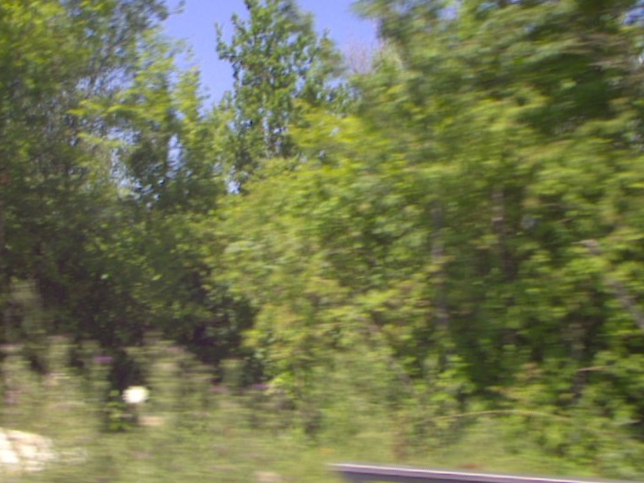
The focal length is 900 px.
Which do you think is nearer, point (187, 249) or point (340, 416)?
point (340, 416)

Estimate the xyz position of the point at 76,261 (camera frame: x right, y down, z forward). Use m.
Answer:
(-3.62, 0.26, 12.99)

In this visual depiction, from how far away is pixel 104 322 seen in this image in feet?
42.3

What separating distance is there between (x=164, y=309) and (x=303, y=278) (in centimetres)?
273

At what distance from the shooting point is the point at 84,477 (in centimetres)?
431

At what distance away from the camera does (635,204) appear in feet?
29.5

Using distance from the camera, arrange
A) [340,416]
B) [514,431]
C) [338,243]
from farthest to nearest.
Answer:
[338,243] > [514,431] > [340,416]

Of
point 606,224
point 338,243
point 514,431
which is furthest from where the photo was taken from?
point 338,243

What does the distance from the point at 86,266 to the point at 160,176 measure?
2147 millimetres

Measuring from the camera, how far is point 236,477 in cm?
455

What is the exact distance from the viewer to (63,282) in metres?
11.6

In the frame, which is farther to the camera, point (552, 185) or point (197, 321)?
point (197, 321)

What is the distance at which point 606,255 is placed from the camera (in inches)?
342

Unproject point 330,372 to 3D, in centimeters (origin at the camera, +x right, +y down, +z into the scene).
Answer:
(7, 122, 881)

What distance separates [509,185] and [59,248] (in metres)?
6.27

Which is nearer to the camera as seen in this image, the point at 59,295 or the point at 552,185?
the point at 552,185

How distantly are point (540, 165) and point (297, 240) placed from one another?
2656 millimetres

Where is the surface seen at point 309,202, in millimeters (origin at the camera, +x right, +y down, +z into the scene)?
(-188, -453, 11411)

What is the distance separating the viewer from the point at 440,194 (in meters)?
8.08

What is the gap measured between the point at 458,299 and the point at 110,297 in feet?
23.0

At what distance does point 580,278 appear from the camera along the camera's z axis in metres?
8.61

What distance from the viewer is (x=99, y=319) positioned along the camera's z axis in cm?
1490

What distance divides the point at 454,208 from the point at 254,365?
13.0 ft
